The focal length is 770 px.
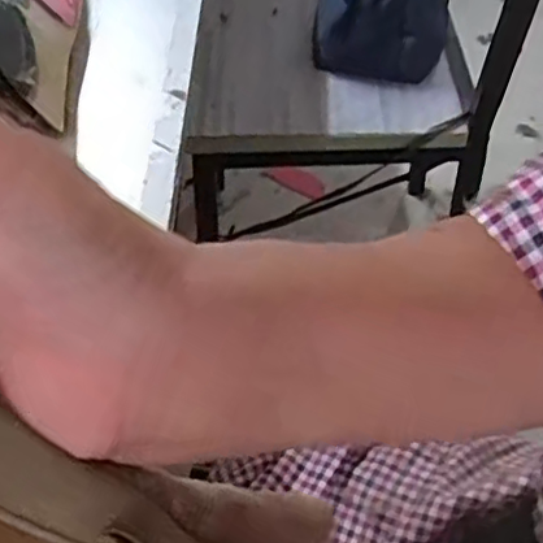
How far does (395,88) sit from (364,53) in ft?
0.206

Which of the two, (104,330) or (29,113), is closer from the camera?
(104,330)

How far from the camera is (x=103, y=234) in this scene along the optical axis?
0.571ft

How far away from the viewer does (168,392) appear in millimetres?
191

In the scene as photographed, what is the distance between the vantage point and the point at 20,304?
171mm

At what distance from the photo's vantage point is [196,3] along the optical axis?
2.002 feet

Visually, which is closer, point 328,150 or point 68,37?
point 68,37

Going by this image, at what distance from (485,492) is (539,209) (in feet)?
0.838

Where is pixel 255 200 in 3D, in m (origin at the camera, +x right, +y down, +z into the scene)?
(-0.030, -0.133, 1.450)

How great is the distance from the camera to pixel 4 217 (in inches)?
6.41

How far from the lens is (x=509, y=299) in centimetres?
28.0

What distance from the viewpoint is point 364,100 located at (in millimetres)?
993

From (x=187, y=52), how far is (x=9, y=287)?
17.03 inches

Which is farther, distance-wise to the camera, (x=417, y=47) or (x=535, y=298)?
(x=417, y=47)

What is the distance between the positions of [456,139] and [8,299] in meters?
0.877

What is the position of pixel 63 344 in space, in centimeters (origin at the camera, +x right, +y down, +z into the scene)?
(-4.6, 1.6, 17.5)

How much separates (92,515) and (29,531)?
0.056 ft

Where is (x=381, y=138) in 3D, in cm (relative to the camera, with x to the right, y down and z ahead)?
(13.7, -16.7, 96.0)

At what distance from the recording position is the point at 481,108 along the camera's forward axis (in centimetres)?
96.6

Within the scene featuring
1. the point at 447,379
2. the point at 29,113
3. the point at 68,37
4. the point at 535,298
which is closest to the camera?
the point at 447,379

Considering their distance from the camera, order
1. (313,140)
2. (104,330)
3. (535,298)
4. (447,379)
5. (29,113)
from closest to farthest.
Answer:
1. (104,330)
2. (447,379)
3. (535,298)
4. (29,113)
5. (313,140)

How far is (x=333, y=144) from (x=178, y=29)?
0.399 m

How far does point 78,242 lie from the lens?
17.0cm
